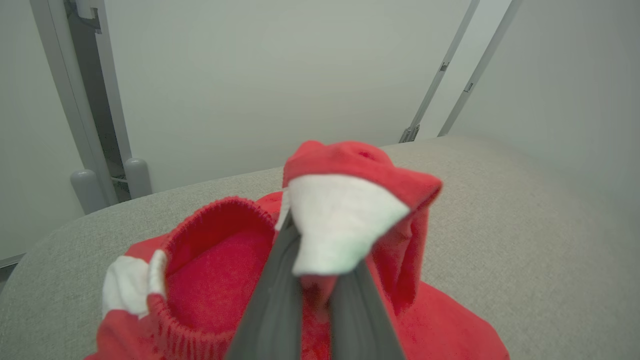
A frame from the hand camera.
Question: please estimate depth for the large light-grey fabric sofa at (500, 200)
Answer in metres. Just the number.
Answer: 0.408

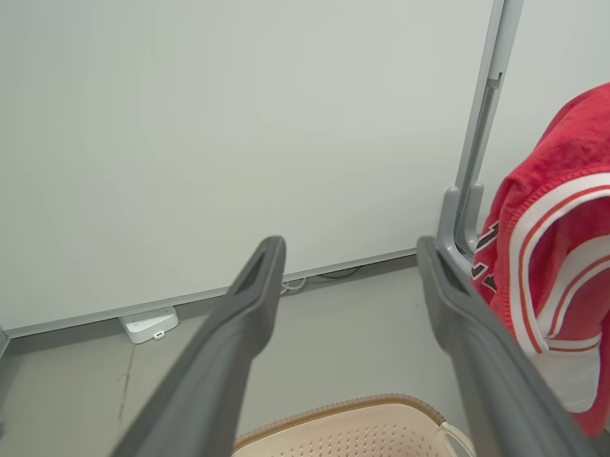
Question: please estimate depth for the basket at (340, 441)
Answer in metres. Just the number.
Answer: 0.460

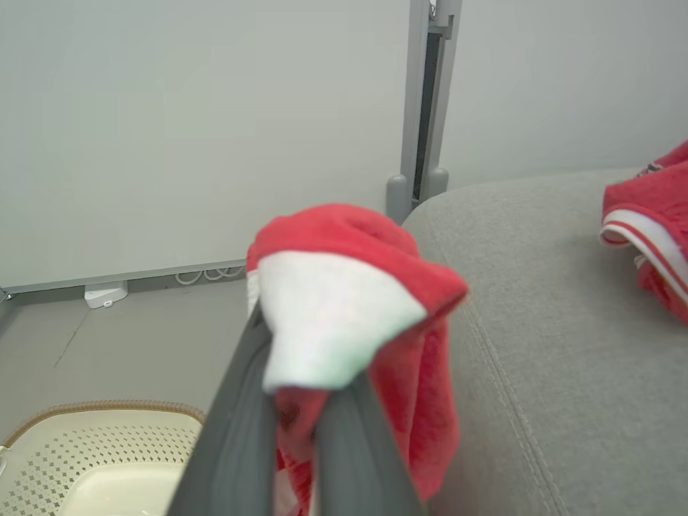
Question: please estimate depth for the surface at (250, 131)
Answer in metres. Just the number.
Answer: 0.596

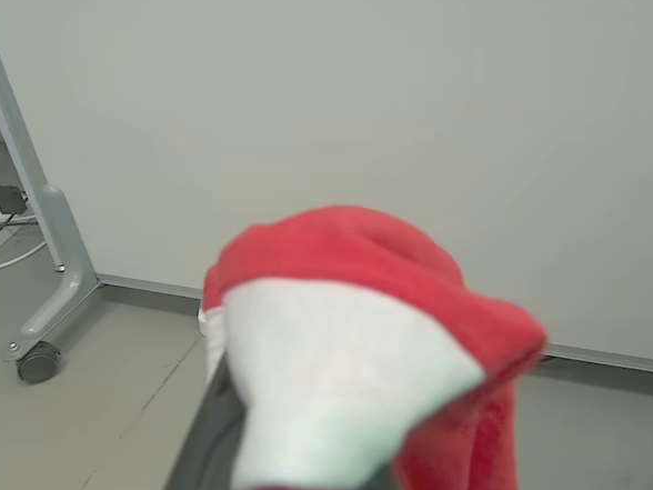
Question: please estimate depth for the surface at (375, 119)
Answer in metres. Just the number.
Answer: 0.598

